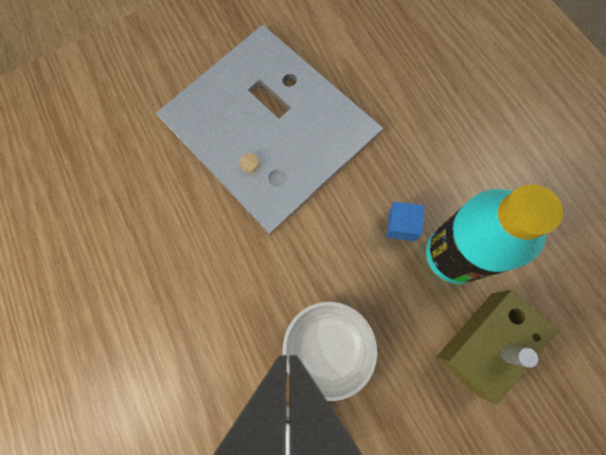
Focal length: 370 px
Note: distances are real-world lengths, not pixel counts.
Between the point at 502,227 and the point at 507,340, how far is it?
11 cm.
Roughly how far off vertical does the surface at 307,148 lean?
90 degrees.
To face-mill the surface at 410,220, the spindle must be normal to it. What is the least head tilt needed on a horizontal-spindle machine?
90 degrees.
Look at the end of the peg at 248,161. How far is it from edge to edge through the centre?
2 cm.
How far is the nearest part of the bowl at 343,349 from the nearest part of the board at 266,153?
8 cm.
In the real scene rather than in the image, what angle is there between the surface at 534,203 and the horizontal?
0 degrees.
